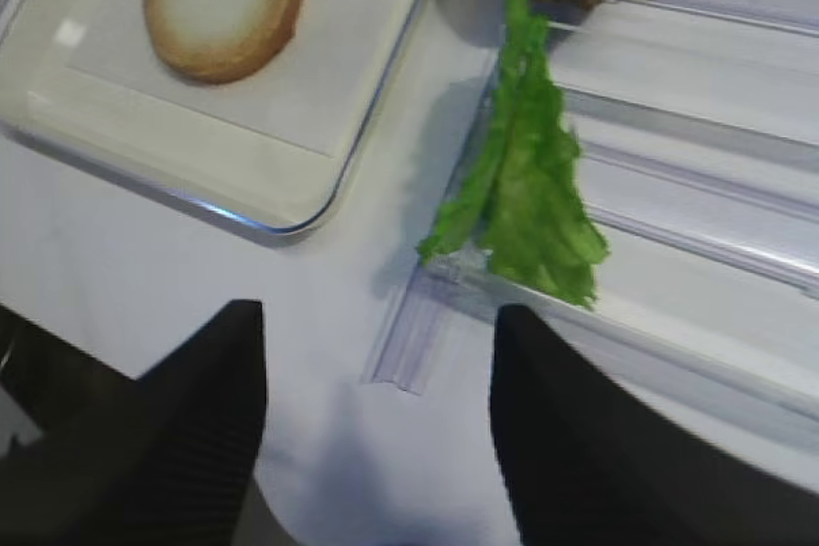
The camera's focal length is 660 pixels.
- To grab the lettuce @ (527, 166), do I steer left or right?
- right
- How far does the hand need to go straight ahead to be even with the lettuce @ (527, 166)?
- approximately 11.6cm
